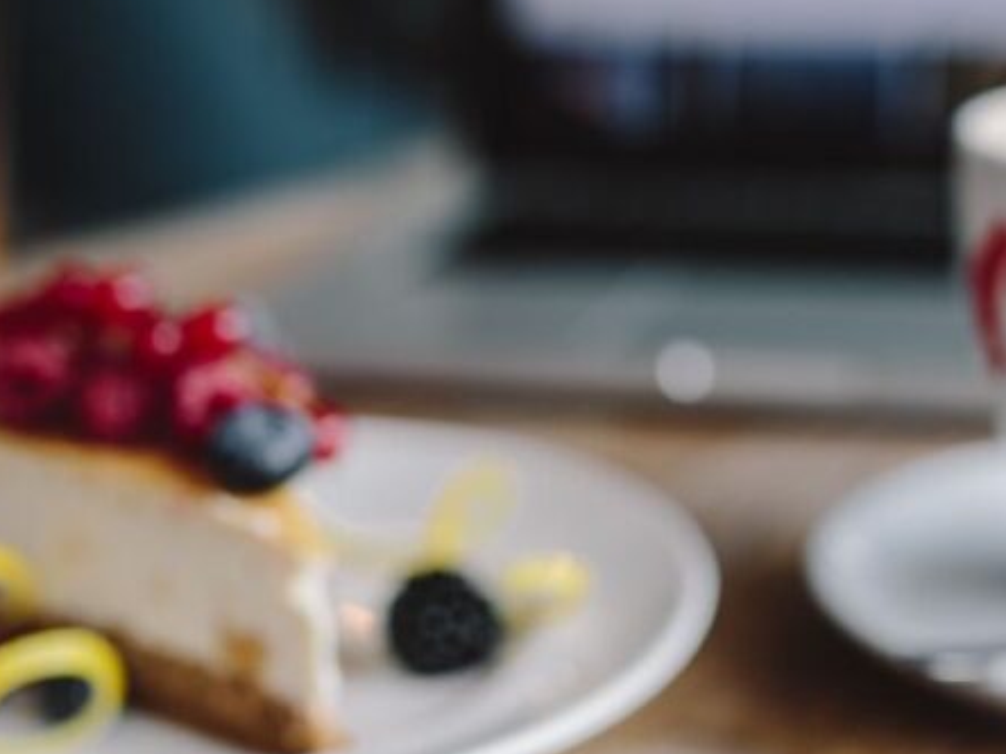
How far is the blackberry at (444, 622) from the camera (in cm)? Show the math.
Endpoints: (383, 622), (504, 622)
Real size ≈ 3.3 cm
Size in pixels = 504 - 383 = 121 px
Focal length ≈ 1980 px
Distance from the camera = focal length · real size / size in pixels = 1980 · 3.3 / 121 = 54.0 cm
